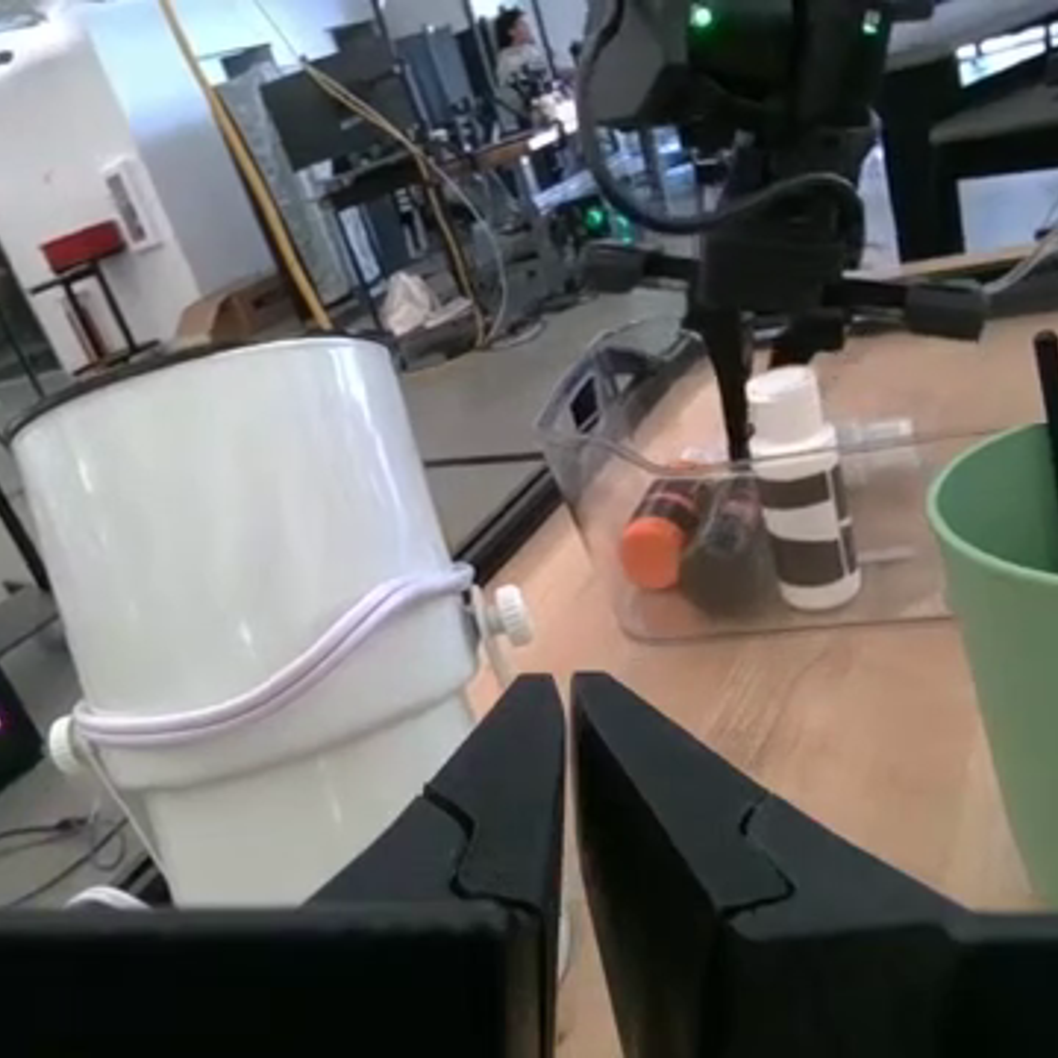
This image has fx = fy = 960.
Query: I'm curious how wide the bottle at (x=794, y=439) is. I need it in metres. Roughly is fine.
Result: 0.03 m
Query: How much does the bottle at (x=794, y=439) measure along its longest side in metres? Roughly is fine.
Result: 0.10 m
